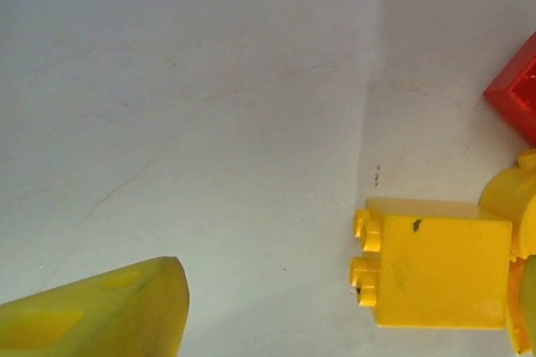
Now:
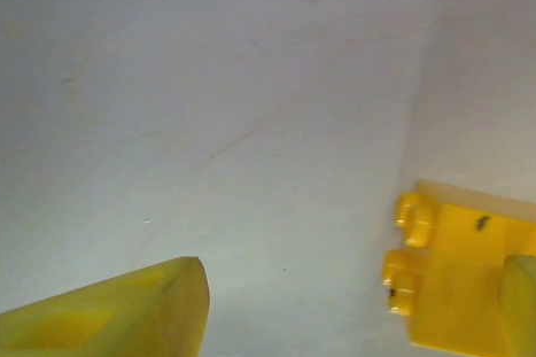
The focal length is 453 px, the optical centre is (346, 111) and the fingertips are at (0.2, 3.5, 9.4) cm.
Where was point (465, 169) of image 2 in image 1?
[317, 192]
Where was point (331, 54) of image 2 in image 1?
[194, 108]
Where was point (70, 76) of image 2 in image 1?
out of view
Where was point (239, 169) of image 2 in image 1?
[123, 212]
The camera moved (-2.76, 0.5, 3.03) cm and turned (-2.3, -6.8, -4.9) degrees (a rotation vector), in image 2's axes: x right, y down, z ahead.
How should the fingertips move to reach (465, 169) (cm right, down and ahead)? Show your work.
Match in image 1: (317, 192)
Lens distortion: small
Corrected for the turn = (317, 192) rotated by (2.3, 6.8, 4.9) degrees = (365, 173)
Disparity in x = 365 − 465 = -100 px
Pixels from centre = 365 − 346 = 19 px
Depth = (focal length × move right − pixels from centre × move ahead) / disparity = (453 × (-2.76) − 19 × 3.03) / (-100) = (-1250.28 − 57.57) / (-100) = -1307.85 / (-100) = 13.1 cm
Right of the camera = (x − centre x) × depth / focal length = (465 − 346) × 13.1 / 453 = 3.4 cm
Down from the camera = (y − centre y) × depth / focal length = (169 − 111) × 13.1 / 453 = 1.7 cm
From the fingertips = (right, down, depth) − fingertips = (3.4, 1.7, 13.1) − (0.2, 3.5, 9.4) = (3.2, -1.8, 3.7) cm
Would the fingertips close on that exact spot? no
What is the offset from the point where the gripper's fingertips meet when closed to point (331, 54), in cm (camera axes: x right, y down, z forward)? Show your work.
Match in image 1: (194, 108)
Lens distortion: small
Corrected for the turn = (194, 108) rotated by (2.3, 6.8, 4.9) degrees = (253, 80)
Disparity in x = 253 − 331 = -78 px
Pixels from centre = 253 − 346 = -93 px
Depth = (focal length × move right − pixels from centre × move ahead) / disparity = (453 × (-2.76) − (-93) × 3.03) / (-78) = (-1250.28 − (-281.79)) / (-78) = -968.49 / (-78) = 12.4 cm
Right of the camera = (x − centre x) × depth / focal length = (331 − 346) × 12.4 / 453 = -0.4 cm
Down from the camera = (y − centre y) × depth / focal length = (54 − 111) × 12.4 / 453 = -1.6 cm
From the fingertips = (right, down, depth) − fingertips = (-0.4, -1.6, 12.4) − (0.2, 3.5, 9.4) = (-0.6, -5.1, 3.0) cm
Would the fingertips close on that exact spot? no
